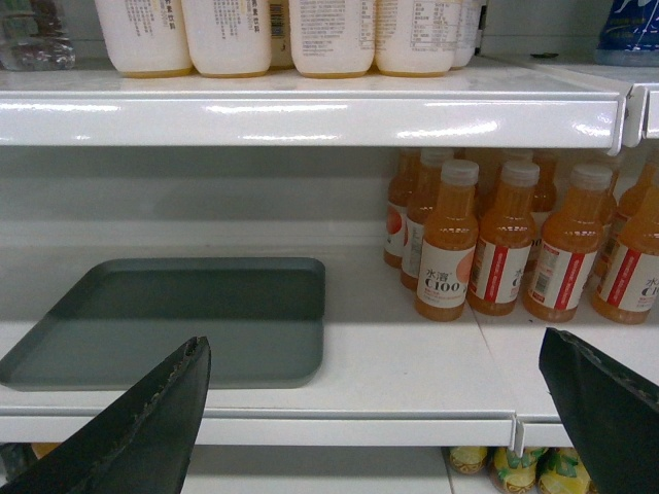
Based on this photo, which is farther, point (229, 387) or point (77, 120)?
point (229, 387)

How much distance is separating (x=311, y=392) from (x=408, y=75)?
0.304 m

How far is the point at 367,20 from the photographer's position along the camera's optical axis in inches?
11.38

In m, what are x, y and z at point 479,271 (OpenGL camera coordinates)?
(0.176, -0.020, -0.511)

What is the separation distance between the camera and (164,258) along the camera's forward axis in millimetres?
631

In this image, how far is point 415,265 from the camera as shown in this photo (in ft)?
1.804

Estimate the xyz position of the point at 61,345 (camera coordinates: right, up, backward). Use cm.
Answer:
(-32.1, -10.5, -47.6)

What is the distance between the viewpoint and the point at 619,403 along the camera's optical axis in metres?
0.077

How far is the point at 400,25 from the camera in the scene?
0.290 m

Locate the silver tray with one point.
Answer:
(176, 320)

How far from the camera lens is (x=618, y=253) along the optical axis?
0.491m

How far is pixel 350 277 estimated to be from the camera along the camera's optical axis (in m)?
0.603

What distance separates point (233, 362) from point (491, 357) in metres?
0.287

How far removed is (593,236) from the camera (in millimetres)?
468

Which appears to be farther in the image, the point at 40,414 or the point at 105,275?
the point at 105,275

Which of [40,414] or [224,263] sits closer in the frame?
[40,414]

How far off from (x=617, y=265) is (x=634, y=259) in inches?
0.79

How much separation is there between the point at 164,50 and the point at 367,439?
37.6 centimetres

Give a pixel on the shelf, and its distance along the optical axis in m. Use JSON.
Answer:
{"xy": [412, 360], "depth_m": 0.458}
